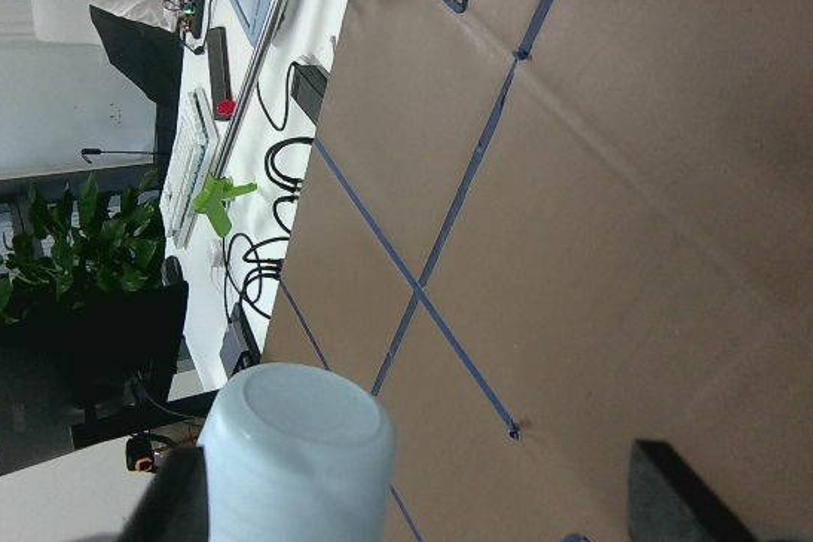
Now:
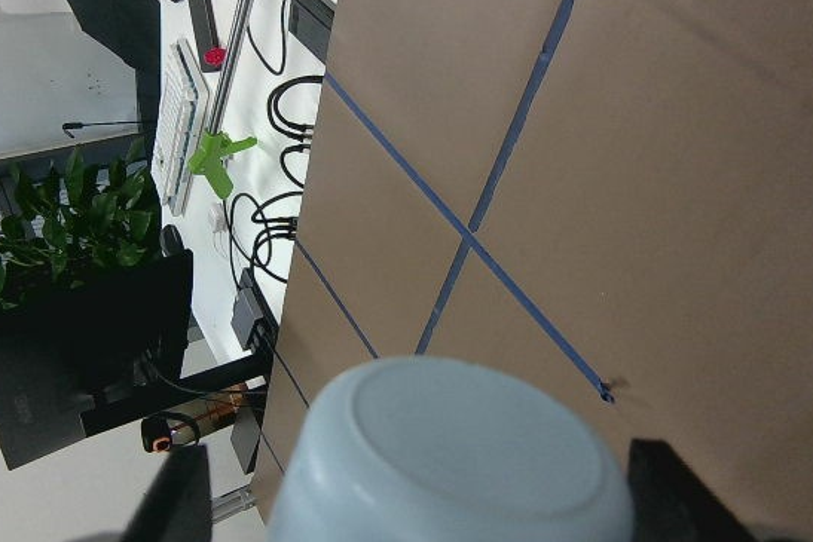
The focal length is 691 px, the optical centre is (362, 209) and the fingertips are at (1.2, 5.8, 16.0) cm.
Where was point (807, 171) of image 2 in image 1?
[655, 260]
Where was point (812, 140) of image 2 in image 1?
[658, 236]
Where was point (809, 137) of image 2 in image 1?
[656, 234]
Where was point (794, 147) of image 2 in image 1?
[646, 241]
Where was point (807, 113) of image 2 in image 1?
[655, 216]
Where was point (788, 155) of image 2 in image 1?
[643, 246]
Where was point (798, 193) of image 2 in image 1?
[649, 277]
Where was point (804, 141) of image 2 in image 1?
[653, 237]
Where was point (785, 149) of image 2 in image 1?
[640, 242]
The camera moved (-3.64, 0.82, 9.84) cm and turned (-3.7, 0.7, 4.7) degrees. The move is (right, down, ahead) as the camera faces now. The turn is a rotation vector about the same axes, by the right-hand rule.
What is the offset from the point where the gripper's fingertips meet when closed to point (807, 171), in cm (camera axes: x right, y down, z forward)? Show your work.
Same point in image 1: (655, 260)
Lens distortion: small
Without the rotation = (655, 260) rotated by (3.7, -0.7, -4.7) degrees = (646, 192)
Parallax in x = 646 - 807 = -161 px
Pixels from centre = 646 - 362 = 284 px
Depth = (focal length * move right - pixels from centre * move ahead) / parallax = (691 * (-3.64) - 284 * 9.84) / (-161) = (-2515.24 - 2794.56) / (-161) = -5309.8 / (-161) = 33.0 cm
Right of the camera = (x - centre x) * depth / focal length = (807 - 362) * 33.0 / 691 = 21.3 cm
Down from the camera = (y - centre y) * depth / focal length = (171 - 209) * 33.0 / 691 = -1.8 cm
From the fingertips = (right, down, depth) - fingertips = (21.3, -1.8, 33.0) - (1.2, 5.8, 16.0) = (20.1, -7.6, 17.0) cm
Would the fingertips close on that exact spot? no
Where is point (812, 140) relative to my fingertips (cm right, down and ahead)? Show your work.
Same point in image 1: (658, 236)
Lens distortion: small
Without the rotation = (658, 236) rotated by (3.7, -0.7, -4.7) degrees = (648, 167)
Parallax in x = 648 - 812 = -164 px
Pixels from centre = 648 - 362 = 286 px
Depth = (focal length * move right - pixels from centre * move ahead) / parallax = (691 * (-3.64) - 286 * 9.84) / (-164) = (-2515.24 - 2814.24) / (-164) = -5329.48 / (-164) = 32.5 cm
Right of the camera = (x - centre x) * depth / focal length = (812 - 362) * 32.5 / 691 = 21.2 cm
Down from the camera = (y - centre y) * depth / focal length = (140 - 209) * 32.5 / 691 = -3.2 cm
From the fingertips = (right, down, depth) - fingertips = (21.2, -3.2, 32.5) - (1.2, 5.8, 16.0) = (20.0, -9.0, 16.5) cm
Would the fingertips close on that exact spot? no
